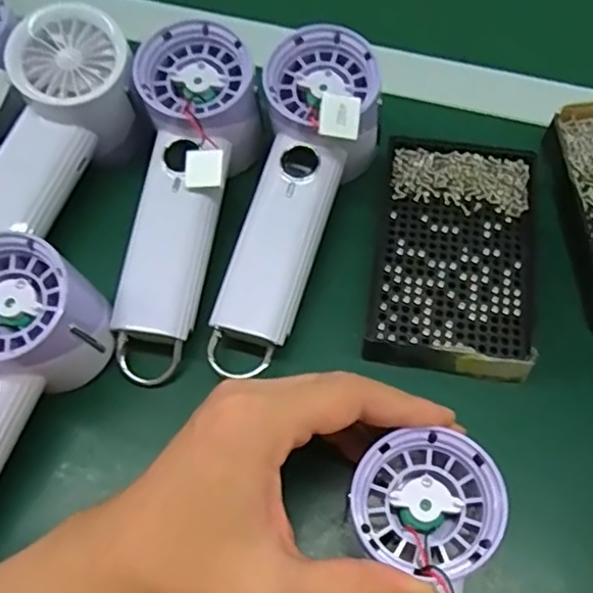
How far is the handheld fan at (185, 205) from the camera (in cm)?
34.2
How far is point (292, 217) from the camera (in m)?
0.310
